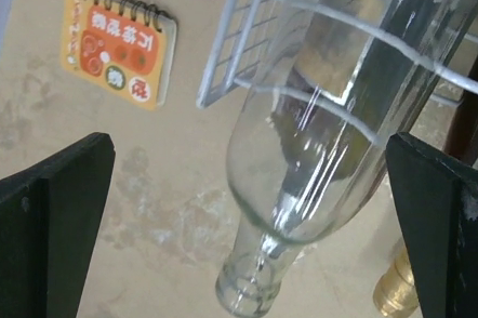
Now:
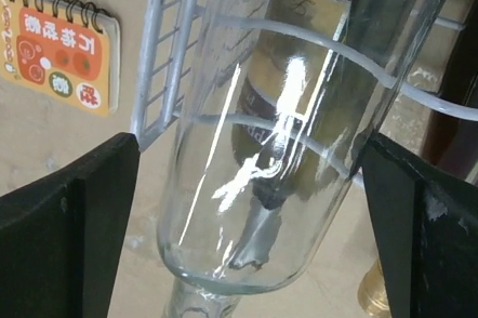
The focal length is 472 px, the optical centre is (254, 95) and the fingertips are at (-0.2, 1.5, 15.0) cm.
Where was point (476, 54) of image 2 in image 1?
out of view
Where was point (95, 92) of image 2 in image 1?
[146, 86]
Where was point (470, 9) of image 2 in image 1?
out of view
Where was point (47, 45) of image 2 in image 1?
[108, 41]
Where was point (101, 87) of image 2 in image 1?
[152, 81]
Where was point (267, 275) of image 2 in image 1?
[309, 227]
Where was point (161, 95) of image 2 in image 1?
[226, 62]
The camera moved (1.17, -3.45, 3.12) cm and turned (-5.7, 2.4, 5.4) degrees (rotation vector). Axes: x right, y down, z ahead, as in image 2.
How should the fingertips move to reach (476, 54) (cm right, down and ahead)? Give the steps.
In image 1: out of view, so can't triangulate
Depth ≈ 20.4 cm
Right of the camera = (x − centre x) × depth / focal length = (476 − 254) × 20.4 / 472 = 9.6 cm
Down from the camera = (y − centre y) × depth / focal length = (54 − 95) × 20.4 / 472 = -1.8 cm
Offset = (right, down, depth) − fingertips = (9.6, -1.8, 20.4) − (-0.2, 1.5, 15.0) = (9.8, -3.3, 5.4) cm
Between the fingers? no
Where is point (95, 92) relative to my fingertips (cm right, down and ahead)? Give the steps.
In image 1: (146, 86)
Lens distortion: small
Without the rotation = (146, 86) rotated by (5.7, -2.4, -5.4) degrees = (122, 50)
Shift in y = 50 − 92 = -42 px
Pixels from centre = 50 − 95 = -45 px
Depth = (focal length × move down − pixels from centre × move ahead) / shift = (472 × (-3.45) − (-45) × 3.12) / (-42) = (-1628.4 − (-140.4)) / (-42) = -1488 / (-42) = 35.4 cm
Right of the camera = (x − centre x) × depth / focal length = (95 − 254) × 35.4 / 472 = -11.9 cm
Down from the camera = (y − centre y) × depth / focal length = (92 − 95) × 35.4 / 472 = -0.2 cm
Offset = (right, down, depth) − fingertips = (-11.9, -0.2, 35.4) − (-0.2, 1.5, 15.0) = (-11.7, -1.7, 20.4) cm
Between the fingers? no
